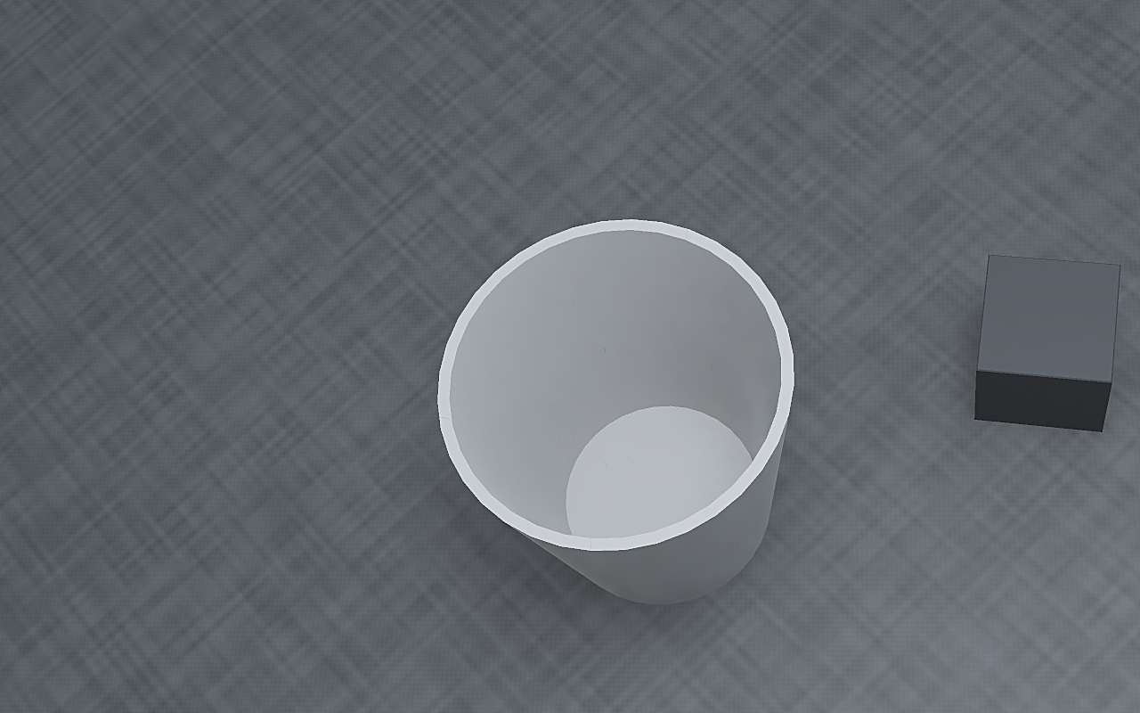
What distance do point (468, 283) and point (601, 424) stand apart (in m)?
0.068

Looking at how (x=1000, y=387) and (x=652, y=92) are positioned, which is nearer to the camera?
(x=1000, y=387)

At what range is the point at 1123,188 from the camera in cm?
52.5

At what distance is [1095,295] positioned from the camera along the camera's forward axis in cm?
47.5

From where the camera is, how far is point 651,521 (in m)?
0.505

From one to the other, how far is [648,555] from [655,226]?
83 mm

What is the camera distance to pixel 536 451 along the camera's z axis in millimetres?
493

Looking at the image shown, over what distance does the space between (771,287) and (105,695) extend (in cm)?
22.8

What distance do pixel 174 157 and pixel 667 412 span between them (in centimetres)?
19.5

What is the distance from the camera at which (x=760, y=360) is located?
458mm

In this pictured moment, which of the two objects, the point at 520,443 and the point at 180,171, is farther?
the point at 180,171

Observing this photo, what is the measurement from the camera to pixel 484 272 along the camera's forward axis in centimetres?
55.4

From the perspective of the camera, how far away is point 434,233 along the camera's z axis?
0.563 metres

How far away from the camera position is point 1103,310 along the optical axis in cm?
47.3

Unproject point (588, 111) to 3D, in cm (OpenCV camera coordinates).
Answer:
(0.6, -7.8, 57.1)

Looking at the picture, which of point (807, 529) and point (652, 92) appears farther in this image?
point (652, 92)

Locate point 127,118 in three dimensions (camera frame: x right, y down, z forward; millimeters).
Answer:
(-149, -80, 605)
